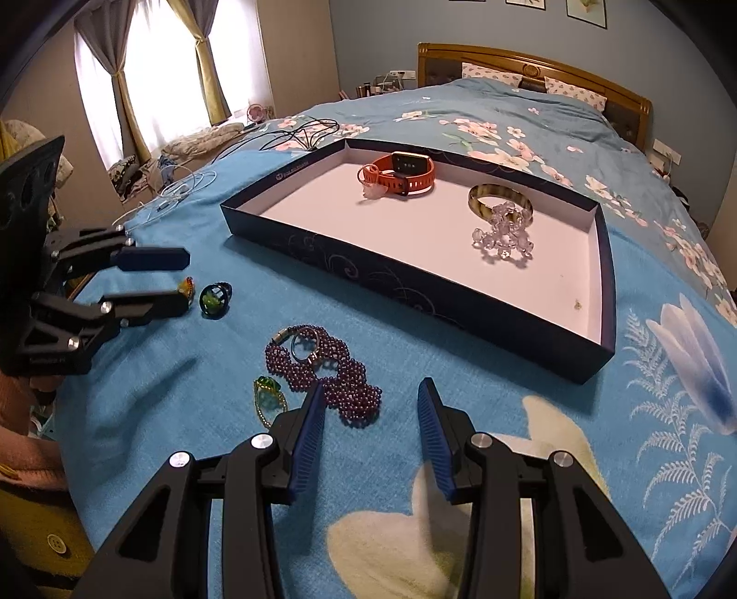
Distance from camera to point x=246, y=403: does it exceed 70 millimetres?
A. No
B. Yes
B.
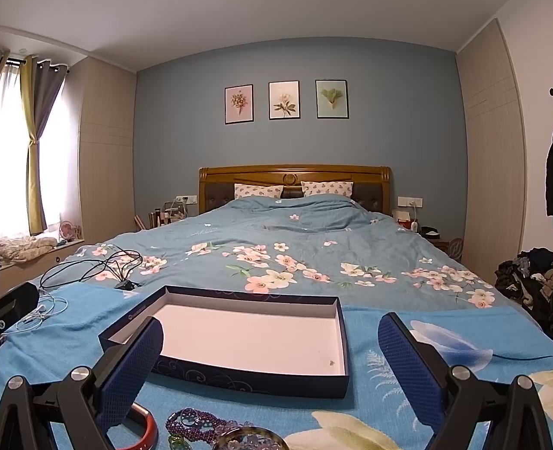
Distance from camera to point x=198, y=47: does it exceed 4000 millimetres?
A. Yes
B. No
B.
